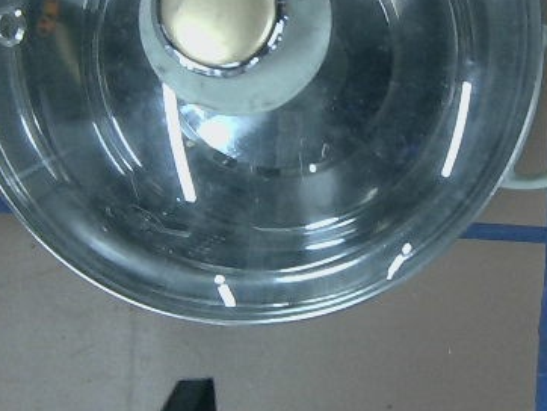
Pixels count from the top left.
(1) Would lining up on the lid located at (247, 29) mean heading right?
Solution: no
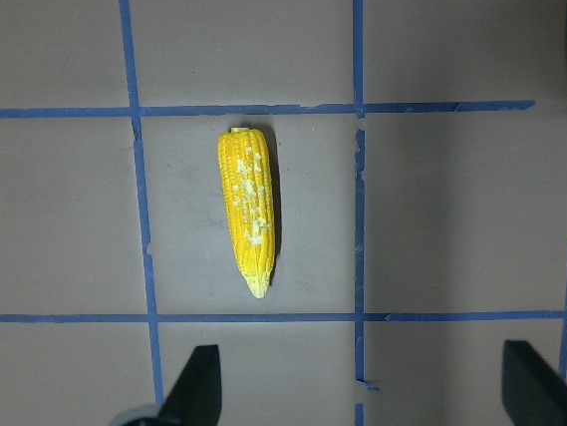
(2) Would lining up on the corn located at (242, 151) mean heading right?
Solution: no
